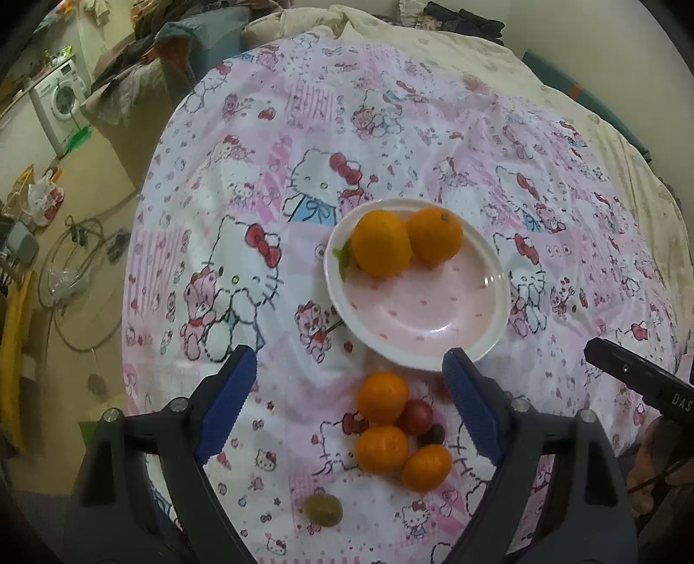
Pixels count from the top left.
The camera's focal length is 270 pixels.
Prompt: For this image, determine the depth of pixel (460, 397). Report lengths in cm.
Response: Around 8.9 cm.

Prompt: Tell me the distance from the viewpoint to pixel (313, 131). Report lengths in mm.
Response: Pixel (313, 131) sits about 357 mm away.

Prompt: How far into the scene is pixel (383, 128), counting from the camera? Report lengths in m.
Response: I'd say 0.375 m.

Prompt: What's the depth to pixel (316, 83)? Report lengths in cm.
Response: I'd estimate 40.7 cm.

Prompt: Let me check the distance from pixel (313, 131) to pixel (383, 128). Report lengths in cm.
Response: Around 11.0 cm.

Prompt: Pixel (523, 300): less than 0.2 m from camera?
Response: No

